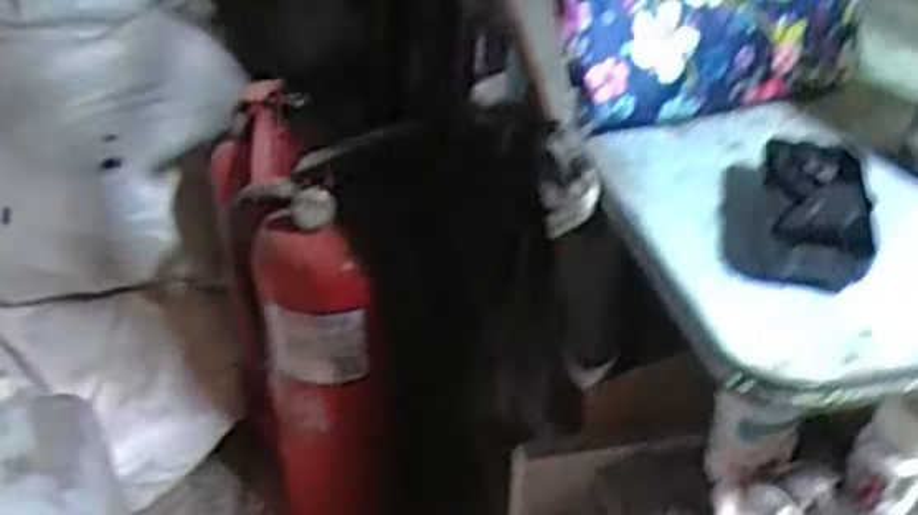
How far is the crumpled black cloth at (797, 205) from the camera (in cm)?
49.3
